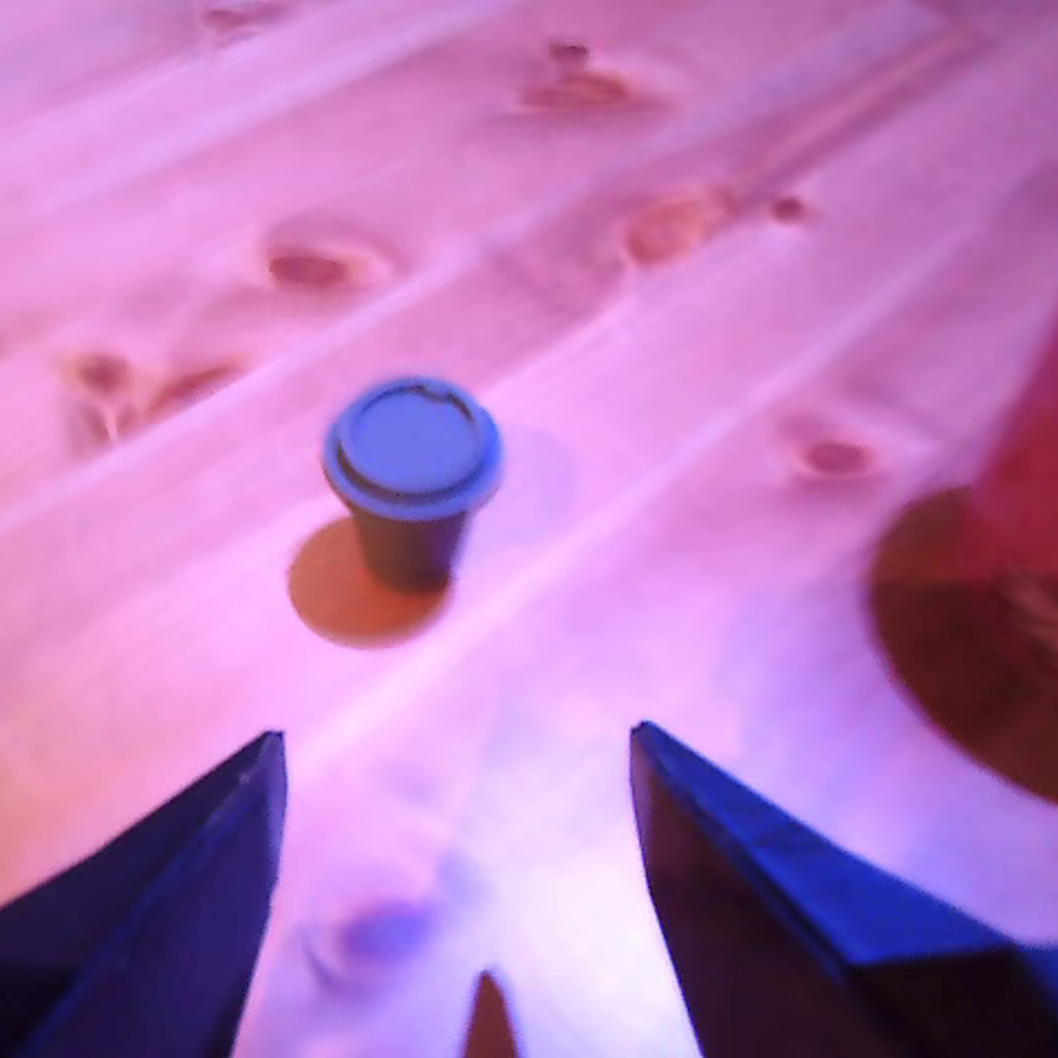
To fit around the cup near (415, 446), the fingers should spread 3 cm.
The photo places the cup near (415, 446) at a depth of 20 cm.
